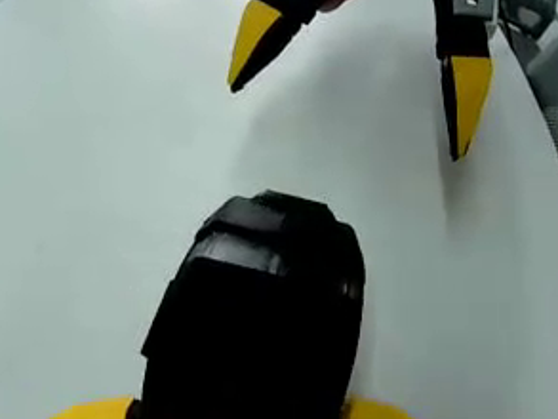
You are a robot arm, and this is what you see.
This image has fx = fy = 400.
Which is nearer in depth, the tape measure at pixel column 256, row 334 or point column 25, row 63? The tape measure at pixel column 256, row 334.
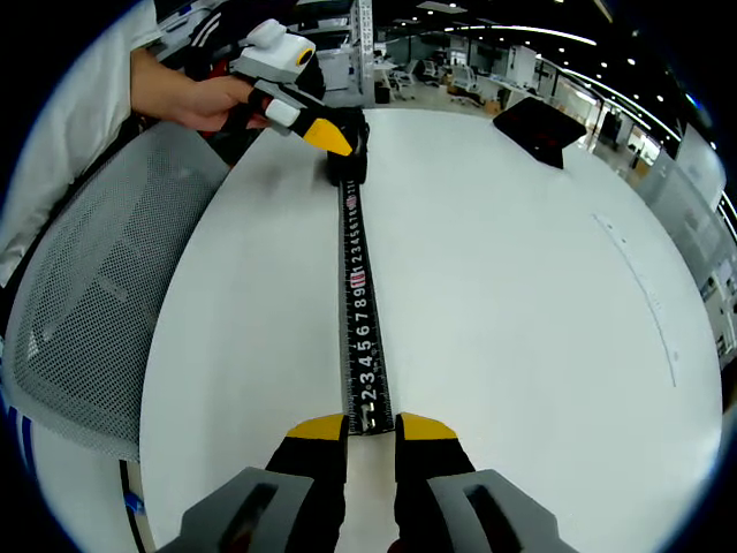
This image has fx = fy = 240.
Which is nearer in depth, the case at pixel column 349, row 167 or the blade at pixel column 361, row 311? The blade.
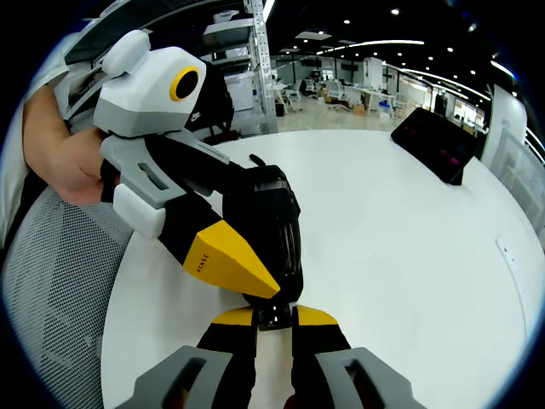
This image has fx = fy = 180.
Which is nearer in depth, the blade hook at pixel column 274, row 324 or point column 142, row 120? Point column 142, row 120.
